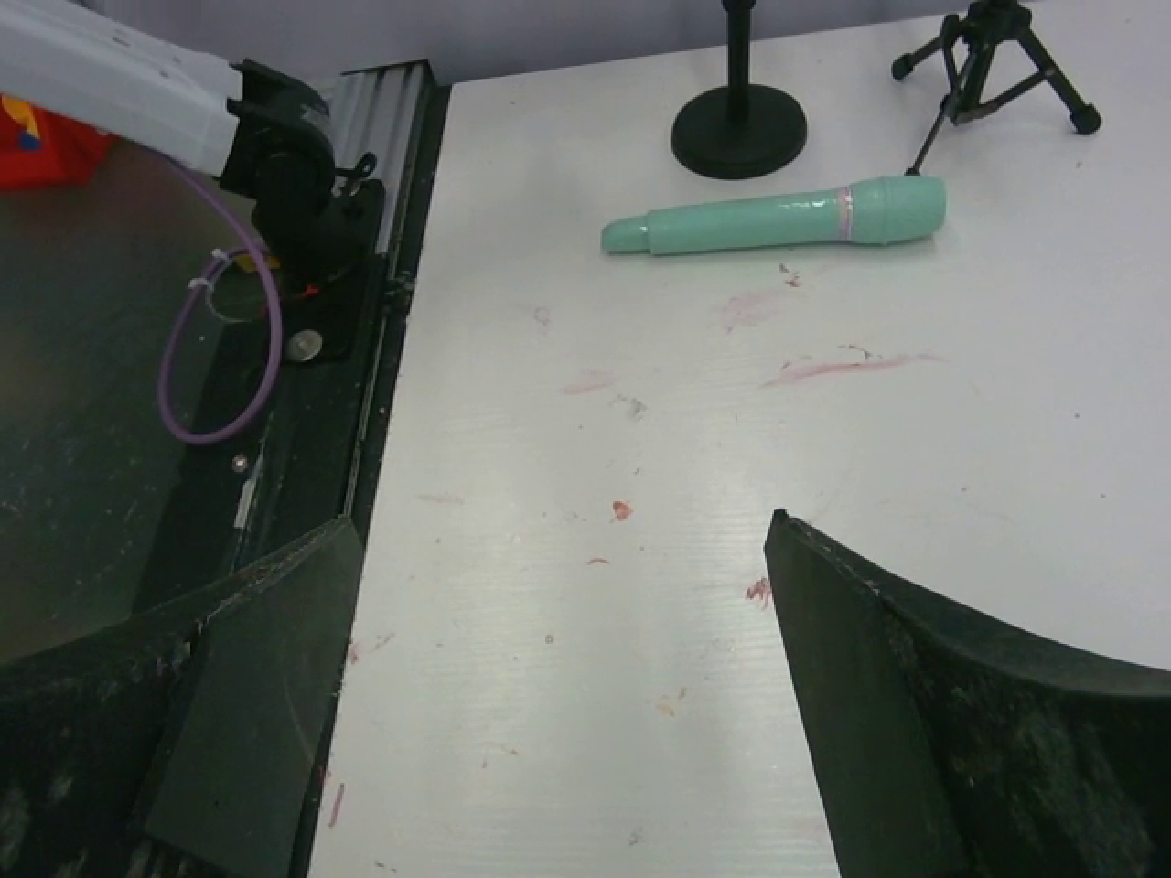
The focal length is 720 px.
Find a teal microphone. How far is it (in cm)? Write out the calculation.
Location: (884, 209)
Opposite edges: (610, 223), (945, 207)
Span in the image = √((945 - 610)² + (223 - 207)²) = 335 px
Physical span ≈ 22.9 cm
Depth = focal length × physical span / span in the image = 720 × 22.9 / 335 = 49.2 cm
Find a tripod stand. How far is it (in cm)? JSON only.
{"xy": [961, 108], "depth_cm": 53.3}
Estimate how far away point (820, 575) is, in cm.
11.5
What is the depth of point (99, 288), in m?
0.615
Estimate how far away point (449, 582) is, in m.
0.421
